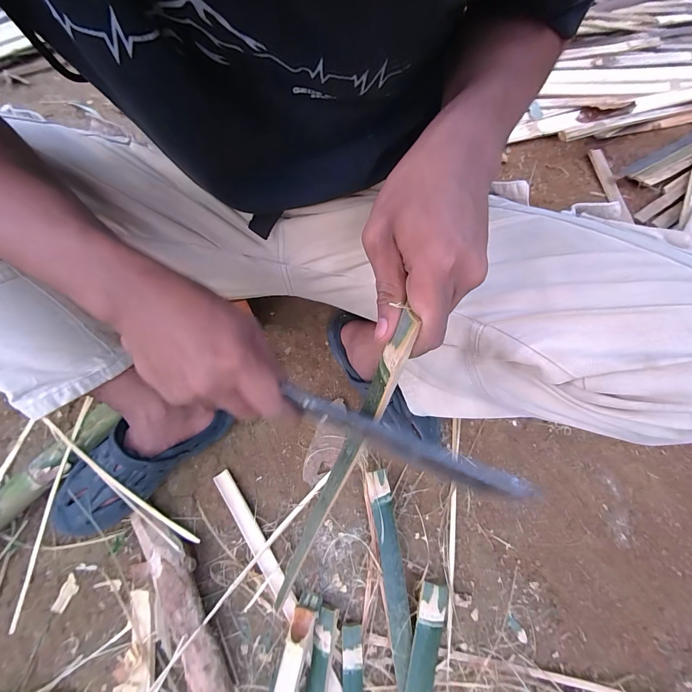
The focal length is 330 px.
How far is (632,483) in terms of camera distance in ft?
1.811

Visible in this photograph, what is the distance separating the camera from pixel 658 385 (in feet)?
0.711

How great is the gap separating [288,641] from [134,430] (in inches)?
13.75

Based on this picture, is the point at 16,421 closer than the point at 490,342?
No

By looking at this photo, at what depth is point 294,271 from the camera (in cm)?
38.4

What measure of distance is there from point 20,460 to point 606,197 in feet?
4.066

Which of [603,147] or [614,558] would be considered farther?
[603,147]

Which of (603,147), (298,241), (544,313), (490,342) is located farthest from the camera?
(603,147)

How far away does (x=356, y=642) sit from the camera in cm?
45.5

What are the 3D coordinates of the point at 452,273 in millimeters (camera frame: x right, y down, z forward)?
(56, -38, 174)

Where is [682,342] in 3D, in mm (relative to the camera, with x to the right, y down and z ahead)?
(207, -2, 205)

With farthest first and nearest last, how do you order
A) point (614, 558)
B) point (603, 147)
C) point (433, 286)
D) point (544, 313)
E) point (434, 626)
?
point (603, 147)
point (614, 558)
point (434, 626)
point (544, 313)
point (433, 286)

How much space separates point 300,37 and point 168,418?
1.455 ft

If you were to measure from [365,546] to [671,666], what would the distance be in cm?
45.9

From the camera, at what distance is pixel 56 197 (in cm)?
22.9

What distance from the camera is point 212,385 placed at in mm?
212

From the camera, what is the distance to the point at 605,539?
0.518 metres

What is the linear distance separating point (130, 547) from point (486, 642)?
1.750ft

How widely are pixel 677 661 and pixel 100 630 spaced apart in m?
0.823

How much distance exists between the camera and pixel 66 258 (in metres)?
0.214

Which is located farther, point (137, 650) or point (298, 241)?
point (137, 650)

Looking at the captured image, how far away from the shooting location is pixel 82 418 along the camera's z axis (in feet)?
1.664

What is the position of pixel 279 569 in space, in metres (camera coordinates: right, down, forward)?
(-0.099, 0.330, 0.493)
